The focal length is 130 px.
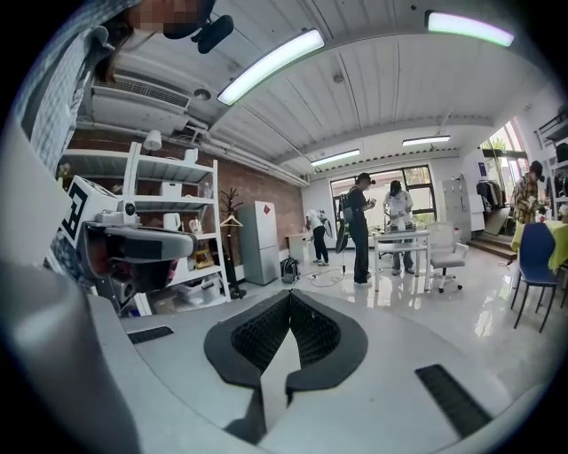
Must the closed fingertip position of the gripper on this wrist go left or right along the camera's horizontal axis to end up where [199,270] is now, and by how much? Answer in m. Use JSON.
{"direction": "left", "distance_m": 1.038}

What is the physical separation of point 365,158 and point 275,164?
275.0 centimetres

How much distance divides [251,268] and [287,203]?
7.941ft

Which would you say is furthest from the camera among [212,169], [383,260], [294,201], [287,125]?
[294,201]

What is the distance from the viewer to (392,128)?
184.0cm

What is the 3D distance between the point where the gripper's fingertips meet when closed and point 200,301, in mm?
1728

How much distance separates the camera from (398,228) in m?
1.599

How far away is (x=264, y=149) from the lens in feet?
9.318

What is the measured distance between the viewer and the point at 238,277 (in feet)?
7.950

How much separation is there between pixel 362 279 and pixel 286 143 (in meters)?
3.034

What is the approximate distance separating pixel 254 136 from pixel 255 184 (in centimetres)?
108.4

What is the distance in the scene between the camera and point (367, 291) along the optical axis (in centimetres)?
160.4

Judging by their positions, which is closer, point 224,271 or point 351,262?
point 224,271

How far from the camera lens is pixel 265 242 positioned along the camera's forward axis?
2383mm

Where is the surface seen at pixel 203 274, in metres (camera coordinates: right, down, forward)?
(-0.979, 0.548, 1.345)

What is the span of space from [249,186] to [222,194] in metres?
0.773

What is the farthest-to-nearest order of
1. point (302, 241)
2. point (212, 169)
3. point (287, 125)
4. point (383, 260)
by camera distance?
point (302, 241) > point (383, 260) > point (287, 125) > point (212, 169)

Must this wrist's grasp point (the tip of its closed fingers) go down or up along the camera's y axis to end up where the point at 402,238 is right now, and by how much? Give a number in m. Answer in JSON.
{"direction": "down", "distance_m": 0.085}

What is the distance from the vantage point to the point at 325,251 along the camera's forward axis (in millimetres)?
3262

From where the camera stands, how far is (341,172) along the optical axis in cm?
412.7

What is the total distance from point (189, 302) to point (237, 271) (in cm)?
119.9

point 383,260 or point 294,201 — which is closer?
point 383,260

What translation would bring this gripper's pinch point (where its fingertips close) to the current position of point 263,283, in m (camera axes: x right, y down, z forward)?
(-0.453, 0.962, 2.172)

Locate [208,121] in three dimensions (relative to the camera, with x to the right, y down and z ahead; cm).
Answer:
(-133.0, -175.0, 166.8)

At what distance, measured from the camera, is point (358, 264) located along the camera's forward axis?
5.887 feet

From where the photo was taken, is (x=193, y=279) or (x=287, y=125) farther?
(x=287, y=125)

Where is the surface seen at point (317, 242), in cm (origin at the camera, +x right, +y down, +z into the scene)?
(71.3, 39.2, 329.5)
